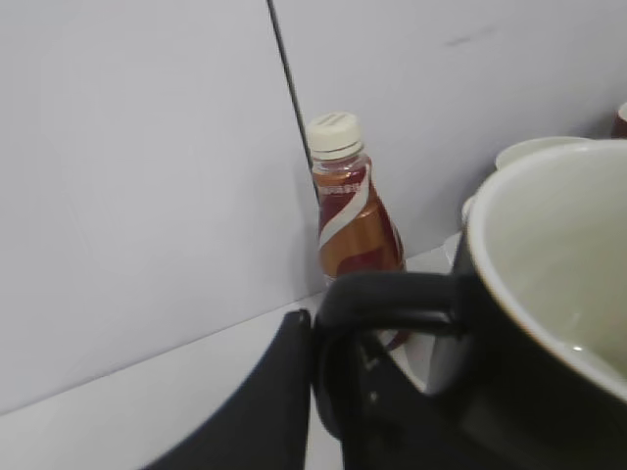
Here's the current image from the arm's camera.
### Find the distance between pixel 256,302 and the camera.
A. 23.2 centimetres B. 13.8 centimetres C. 38.8 centimetres D. 8.3 centimetres
C

### Say the depth of pixel 602,20.
A. 39.1 centimetres B. 311.9 centimetres C. 156.1 centimetres D. 78.2 centimetres
A

### Would you say pixel 24,116 lies more than 50 centimetres from where the camera is?
A. No B. Yes
A

### What's the camera's distance to pixel 276,138?
A. 33.9 centimetres B. 22.6 centimetres
A

### How far away from the viewer does pixel 209,145 sit?
A. 159.9 centimetres B. 55.3 centimetres C. 32.5 centimetres D. 94.1 centimetres
C

### Camera distance of pixel 394,28?
A. 33.6 centimetres B. 17.7 centimetres
A

